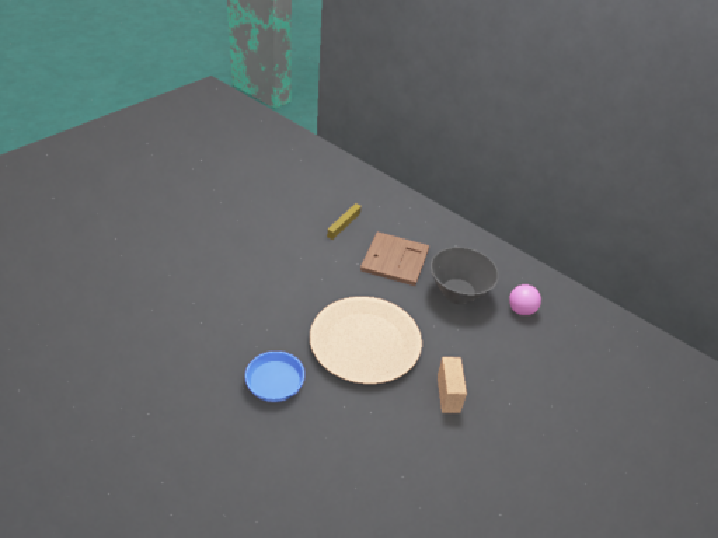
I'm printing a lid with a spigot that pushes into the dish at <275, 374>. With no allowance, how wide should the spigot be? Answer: 6.8 centimetres
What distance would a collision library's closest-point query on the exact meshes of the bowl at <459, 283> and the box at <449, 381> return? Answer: 10.2 centimetres
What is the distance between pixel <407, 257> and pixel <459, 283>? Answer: 9.1 centimetres
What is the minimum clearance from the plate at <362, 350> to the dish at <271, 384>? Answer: 2.3 centimetres
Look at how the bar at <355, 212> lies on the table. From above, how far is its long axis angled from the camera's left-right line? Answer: 58 deg
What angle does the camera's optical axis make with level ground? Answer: 44 deg
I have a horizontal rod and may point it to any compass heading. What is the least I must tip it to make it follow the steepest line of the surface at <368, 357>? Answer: 0 deg
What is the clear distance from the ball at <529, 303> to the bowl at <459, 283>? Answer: 3.0 centimetres
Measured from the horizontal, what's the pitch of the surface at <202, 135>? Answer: 0 deg
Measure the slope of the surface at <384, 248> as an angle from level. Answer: 1 deg
